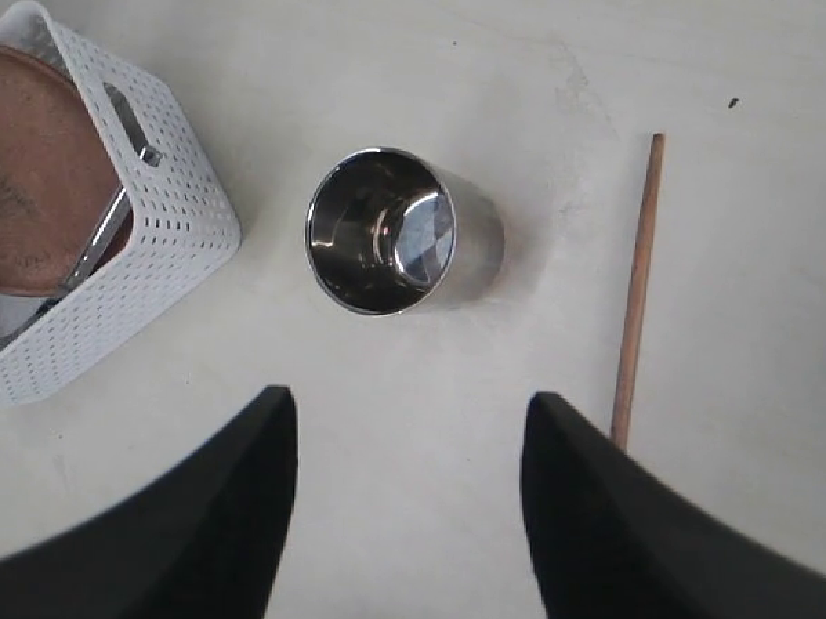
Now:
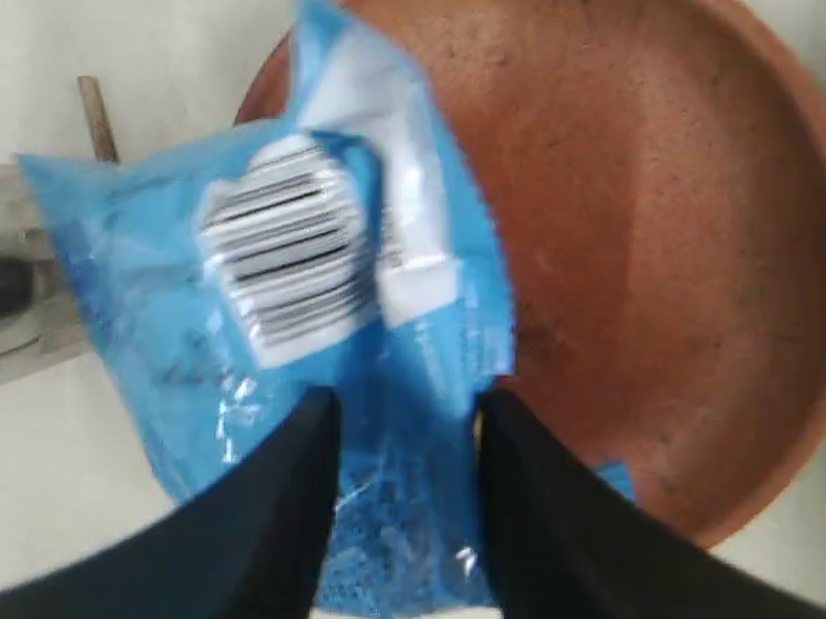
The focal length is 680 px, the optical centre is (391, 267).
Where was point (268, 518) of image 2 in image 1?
on the gripper
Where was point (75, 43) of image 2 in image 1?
[506, 119]
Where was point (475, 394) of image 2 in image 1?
moved
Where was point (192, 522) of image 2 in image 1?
on the gripper
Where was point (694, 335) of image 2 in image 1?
out of view
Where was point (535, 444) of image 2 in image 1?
on the gripper
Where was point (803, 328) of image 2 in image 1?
out of view
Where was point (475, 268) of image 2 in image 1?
out of view
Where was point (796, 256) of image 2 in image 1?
out of view
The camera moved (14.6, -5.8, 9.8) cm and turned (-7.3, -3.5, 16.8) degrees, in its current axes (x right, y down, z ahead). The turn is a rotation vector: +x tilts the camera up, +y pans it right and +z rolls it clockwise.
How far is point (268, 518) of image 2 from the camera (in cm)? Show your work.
Same point in image 1: it moves with the camera, so can't triangulate
Depth by eye ≈ 7.4 cm
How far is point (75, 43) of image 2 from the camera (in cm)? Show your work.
Same point in image 1: (506, 119)
Lens distortion: small
With the camera's turn undone = (506, 119) rotated by (7.3, 3.5, -16.8) degrees = (491, -11)
Shift in x = 491 - 75 = 416 px
Pixels from centre = 491 - 391 = 100 px
Depth = (focal length * move right - pixels from centre * move ahead) / shift = (680 * 14.6 - 100 * 9.8) / 416 = (9928 - 980) / 416 = 8948 / 416 = 21.5 cm
